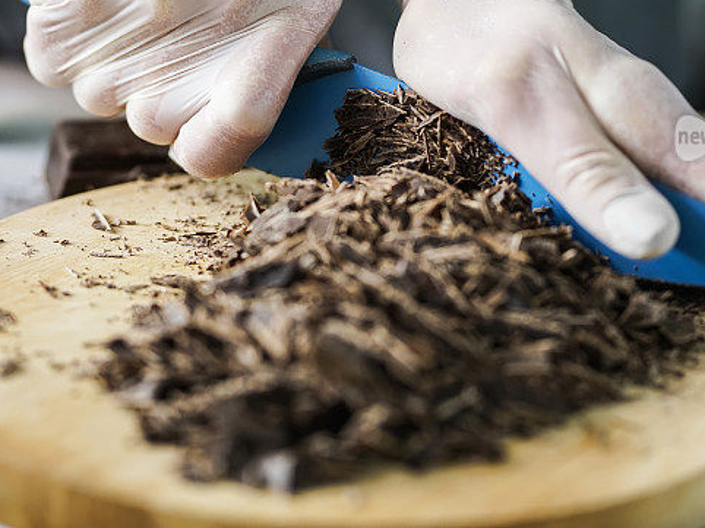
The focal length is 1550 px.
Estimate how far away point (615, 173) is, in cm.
42.7
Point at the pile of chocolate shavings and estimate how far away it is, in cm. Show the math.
Position in the image: (388, 325)
Opposite edges: (98, 373), (664, 299)
Span in pixels = √((664 − 98)² + (373 − 299)²) = 571 px
Real span ≈ 14.3 cm
Depth = focal length × real span / span in pixels = 1550 × 14.3 / 571 = 38.8 cm
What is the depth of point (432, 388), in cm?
37.0
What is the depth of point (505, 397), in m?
0.38
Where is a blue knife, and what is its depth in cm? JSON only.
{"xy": [328, 87], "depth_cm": 49.9}
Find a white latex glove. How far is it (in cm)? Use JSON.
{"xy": [626, 135], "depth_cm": 44.1}
